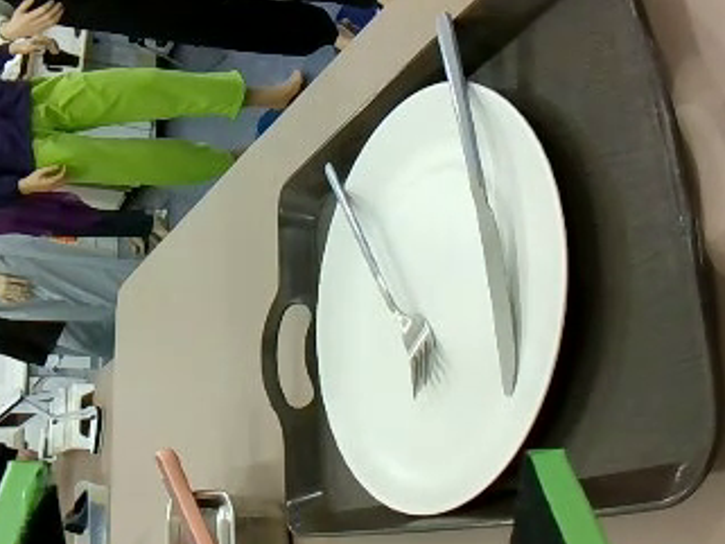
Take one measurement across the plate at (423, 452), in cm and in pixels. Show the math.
True size ≈ 25.2 cm
Edges: (441, 84), (441, 511)
Size in pixels = 511 - 84 = 427 px
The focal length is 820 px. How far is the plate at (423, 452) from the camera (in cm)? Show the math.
Depth = focal length * true size / size in pixels = 820 * 25.2 / 427 = 48.4 cm
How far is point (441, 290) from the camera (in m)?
0.482
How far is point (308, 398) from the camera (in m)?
0.657
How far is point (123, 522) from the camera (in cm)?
114.9
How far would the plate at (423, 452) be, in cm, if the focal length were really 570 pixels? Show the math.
Depth = focal length * true size / size in pixels = 570 * 25.2 / 427 = 33.6 cm
